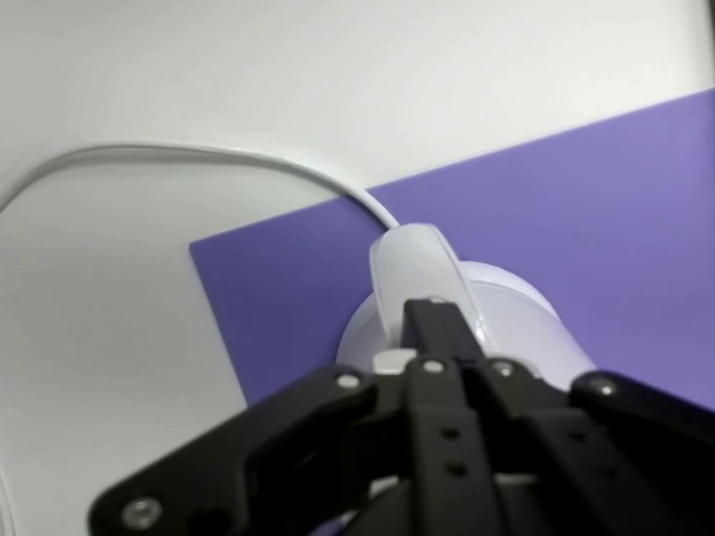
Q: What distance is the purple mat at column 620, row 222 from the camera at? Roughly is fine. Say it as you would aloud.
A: three hundred forty millimetres
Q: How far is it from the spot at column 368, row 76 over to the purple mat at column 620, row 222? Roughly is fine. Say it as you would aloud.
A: one hundred fifty-seven millimetres
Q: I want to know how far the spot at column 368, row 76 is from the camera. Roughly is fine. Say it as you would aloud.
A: three hundred eighteen millimetres
